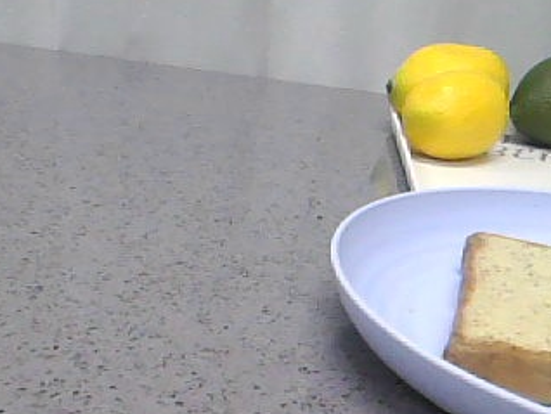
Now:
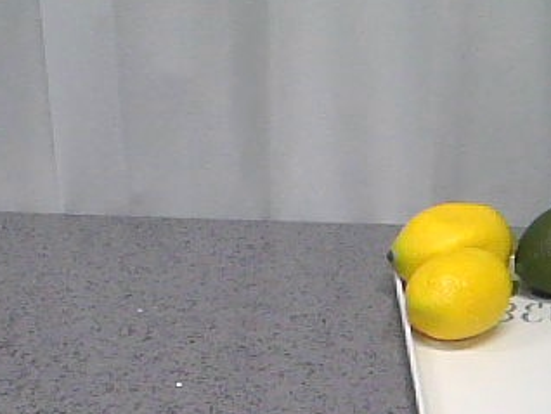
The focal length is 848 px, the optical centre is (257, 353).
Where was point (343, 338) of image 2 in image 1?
[337, 151]
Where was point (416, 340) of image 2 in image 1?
[411, 151]
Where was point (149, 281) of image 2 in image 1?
[143, 98]
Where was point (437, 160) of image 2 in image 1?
[437, 30]
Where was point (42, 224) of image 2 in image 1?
[35, 54]
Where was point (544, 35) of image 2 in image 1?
out of view
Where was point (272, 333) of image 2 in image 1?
[266, 140]
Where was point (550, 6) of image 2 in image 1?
out of view
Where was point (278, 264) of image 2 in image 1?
[273, 103]
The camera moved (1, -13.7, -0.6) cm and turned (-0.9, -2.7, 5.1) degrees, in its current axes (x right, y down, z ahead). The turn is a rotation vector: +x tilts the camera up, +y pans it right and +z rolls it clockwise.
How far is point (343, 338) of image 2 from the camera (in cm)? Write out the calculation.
In image 1: (337, 151)
Lens distortion: small
With the camera's turn undone = (337, 151) rotated by (0.9, 2.7, -5.1) degrees = (359, 128)
Parallax in y = 128 - 338 = -210 px
Pixels from centre = 128 - 353 = -225 px
Depth = (focal length * move down - pixels from centre * move ahead) / parallax = (848 * (-13.7) - (-225) * (-0.6)) / (-210) = (-11617.6 - 135) / (-210) = -11752.6 / (-210) = 56.0 cm
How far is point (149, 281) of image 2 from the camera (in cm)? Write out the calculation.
In image 1: (143, 98)
Lens distortion: small
With the camera's turn undone = (143, 98) rotated by (0.9, 2.7, -5.1) degrees = (160, 94)
Parallax in y = 94 - 281 = -187 px
Pixels from centre = 94 - 353 = -259 px
Depth = (focal length * move down - pixels from centre * move ahead) / parallax = (848 * (-13.7) - (-259) * (-0.6)) / (-187) = (-11617.6 - 155.4) / (-187) = -11773 / (-187) = 63.0 cm
